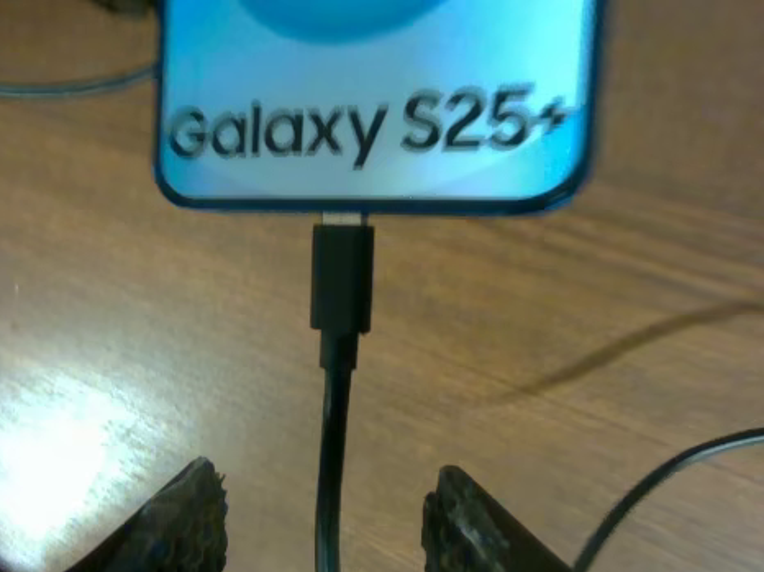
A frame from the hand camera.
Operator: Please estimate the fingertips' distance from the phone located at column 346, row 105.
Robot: 6.6 cm
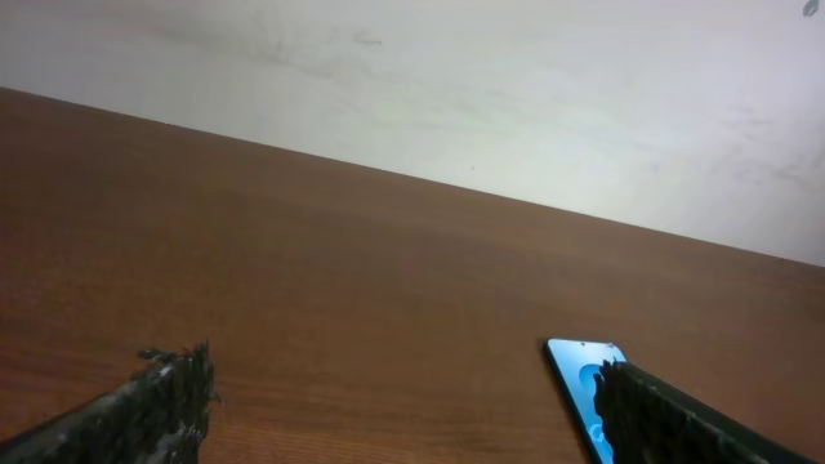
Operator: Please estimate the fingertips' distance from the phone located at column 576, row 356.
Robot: 30.8 cm
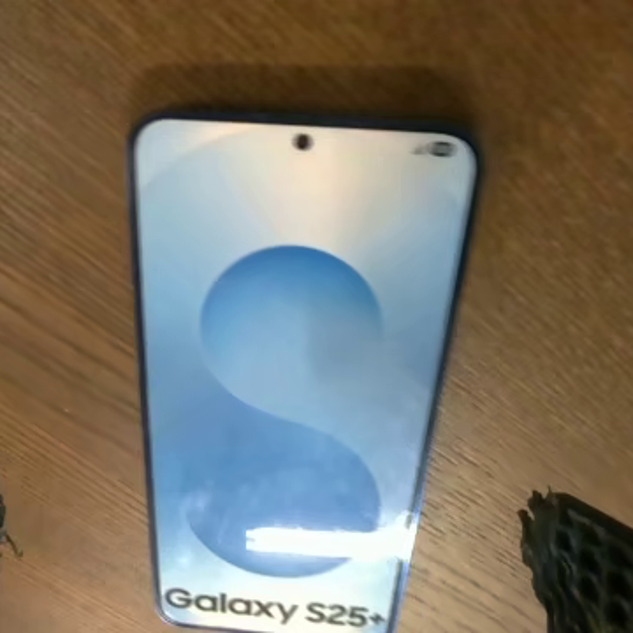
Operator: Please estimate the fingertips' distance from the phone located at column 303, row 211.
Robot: 6.6 cm
